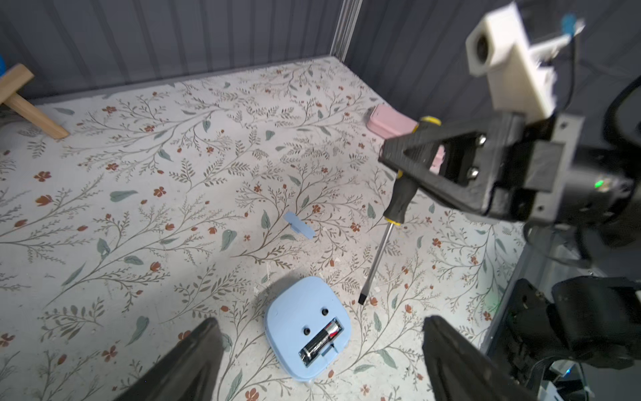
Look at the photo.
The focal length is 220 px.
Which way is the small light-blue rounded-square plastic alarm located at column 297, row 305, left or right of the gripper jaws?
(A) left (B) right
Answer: A
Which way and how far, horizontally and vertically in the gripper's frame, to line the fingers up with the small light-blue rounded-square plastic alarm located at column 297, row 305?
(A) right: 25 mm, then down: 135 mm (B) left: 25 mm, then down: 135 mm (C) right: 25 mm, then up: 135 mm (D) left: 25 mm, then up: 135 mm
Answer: B
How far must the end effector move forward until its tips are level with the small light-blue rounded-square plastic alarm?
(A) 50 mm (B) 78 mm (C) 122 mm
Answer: C
